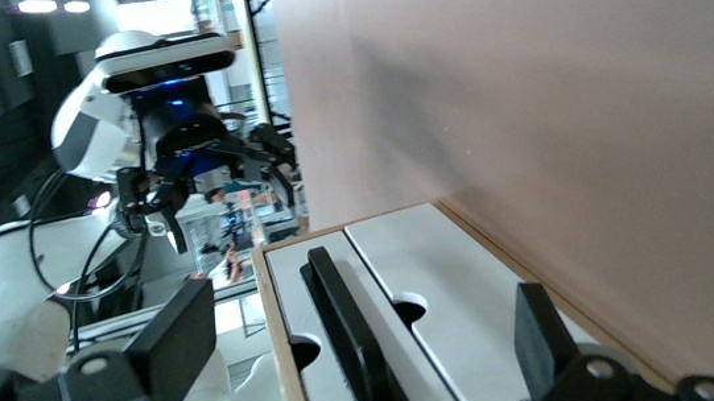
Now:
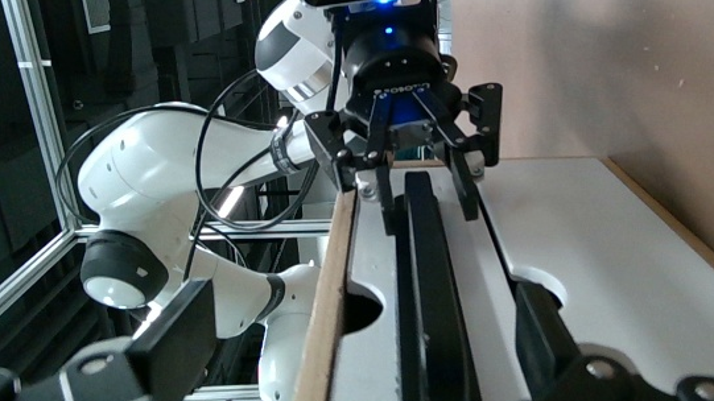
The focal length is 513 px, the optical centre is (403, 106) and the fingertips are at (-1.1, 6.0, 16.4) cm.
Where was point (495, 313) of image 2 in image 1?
[391, 329]
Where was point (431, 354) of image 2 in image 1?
[365, 355]
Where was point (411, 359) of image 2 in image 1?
[352, 365]
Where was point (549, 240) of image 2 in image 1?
[410, 271]
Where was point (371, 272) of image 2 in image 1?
[303, 325]
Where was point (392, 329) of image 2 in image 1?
[331, 355]
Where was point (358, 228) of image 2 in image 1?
[282, 298]
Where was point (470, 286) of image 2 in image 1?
[371, 315]
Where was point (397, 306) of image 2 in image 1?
[330, 341]
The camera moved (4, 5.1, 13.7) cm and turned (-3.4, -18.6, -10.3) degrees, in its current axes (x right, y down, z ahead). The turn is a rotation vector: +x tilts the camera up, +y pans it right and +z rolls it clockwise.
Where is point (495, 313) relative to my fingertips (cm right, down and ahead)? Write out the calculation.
Same point in image 1: (391, 329)
Lens distortion: small, but there's too little parallax to triangulate reliably
Estimated depth ≈ 21.0 cm
Right of the camera = (x − centre x) × depth / focal length = (495 − 403) × 21.0 / 513 = 3.8 cm
Down from the camera = (y − centre y) × depth / focal length = (313 − 106) × 21.0 / 513 = 8.5 cm
Offset = (right, down, depth) − fingertips = (3.8, 8.5, 21.0) − (-1.1, 6.0, 16.4) = (4.9, 2.5, 4.6) cm
If I closed now, would that point be between the fingertips? no
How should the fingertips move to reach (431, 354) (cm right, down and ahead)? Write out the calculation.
Same point in image 1: (365, 355)
Lens distortion: small
Without the rotation = (365, 355) rotated by (3.4, 18.6, 10.3) degrees = (491, 326)
Parallax in x = 491 − 431 = 60 px
Pixels from centre = 491 − 403 = 88 px
Depth = (focal length × move right − pixels from centre × move ahead) / parallax = (513 × 4 − 88 × 13.7) / 60 = (2052 − 1205.6) / 60 = 846.4 / 60 = 14.1 cm
Right of the camera = (x − centre x) × depth / focal length = (431 − 403) × 14.1 / 513 = 0.8 cm
Down from the camera = (y − centre y) × depth / focal length = (354 − 106) × 14.1 / 513 = 6.8 cm
Offset = (right, down, depth) − fingertips = (0.8, 6.8, 14.1) − (-1.1, 6.0, 16.4) = (1.9, 0.8, -2.3) cm
If I closed now, would that point be between the fingertips? yes
